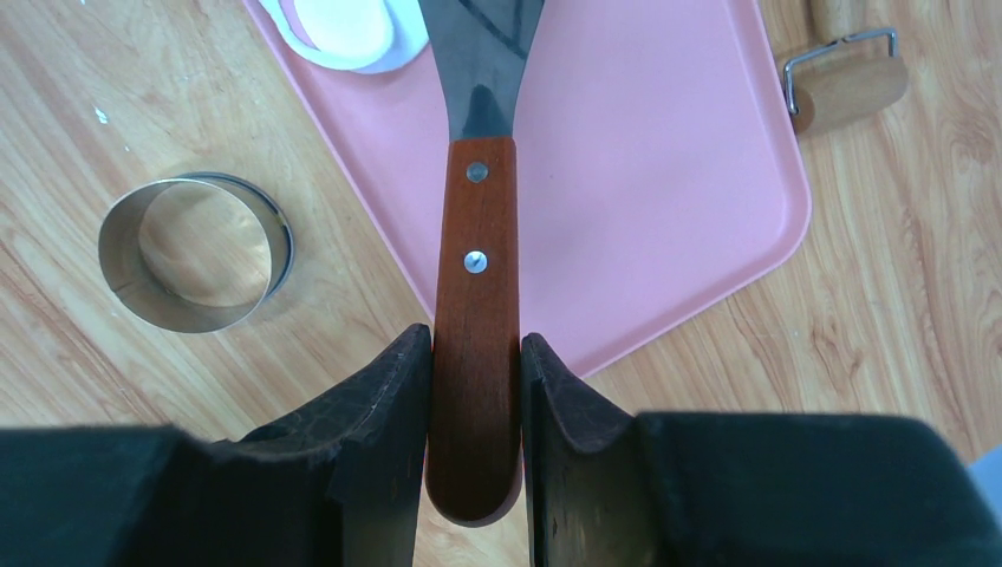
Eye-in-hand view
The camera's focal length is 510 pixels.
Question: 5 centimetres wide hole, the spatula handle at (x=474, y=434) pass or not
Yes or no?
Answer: yes

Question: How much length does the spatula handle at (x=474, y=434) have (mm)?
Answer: about 109 millimetres

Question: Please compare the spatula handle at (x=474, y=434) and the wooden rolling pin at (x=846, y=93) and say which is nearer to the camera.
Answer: the spatula handle

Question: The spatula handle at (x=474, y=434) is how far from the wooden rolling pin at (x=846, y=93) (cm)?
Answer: about 26.8 centimetres

